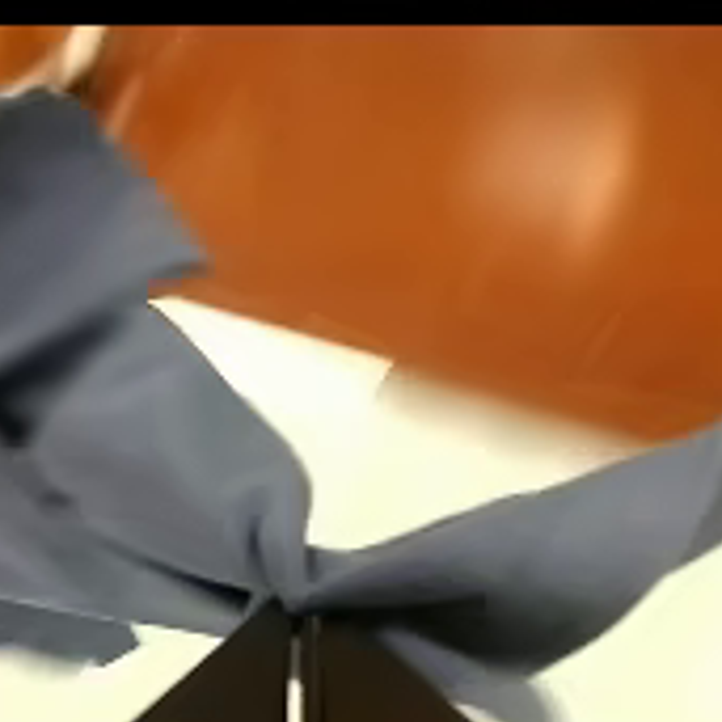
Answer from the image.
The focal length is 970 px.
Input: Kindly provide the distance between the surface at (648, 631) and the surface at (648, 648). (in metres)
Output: 0.011 m
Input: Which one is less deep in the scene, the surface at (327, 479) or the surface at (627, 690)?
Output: the surface at (627, 690)
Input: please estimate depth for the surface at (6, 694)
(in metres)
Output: 0.677 m
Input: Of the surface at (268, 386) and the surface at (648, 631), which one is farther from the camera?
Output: the surface at (268, 386)
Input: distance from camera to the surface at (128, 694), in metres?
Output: 0.656 m
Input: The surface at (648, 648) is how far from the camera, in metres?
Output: 0.612 m
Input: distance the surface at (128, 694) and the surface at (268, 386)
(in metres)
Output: 0.258 m
